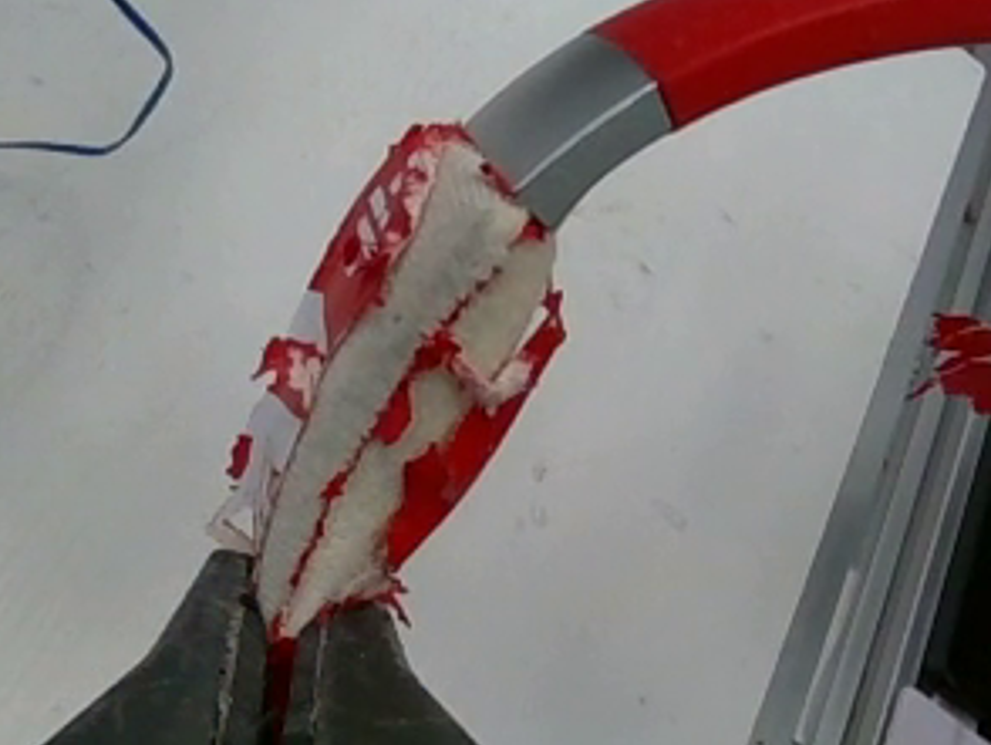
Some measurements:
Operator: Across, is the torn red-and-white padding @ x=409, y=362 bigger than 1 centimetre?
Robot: Yes
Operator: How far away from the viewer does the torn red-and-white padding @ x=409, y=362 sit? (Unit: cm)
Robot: 11.3 centimetres from the camera.
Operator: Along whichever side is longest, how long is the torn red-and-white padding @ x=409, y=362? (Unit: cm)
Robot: 4.3 centimetres, roughly.
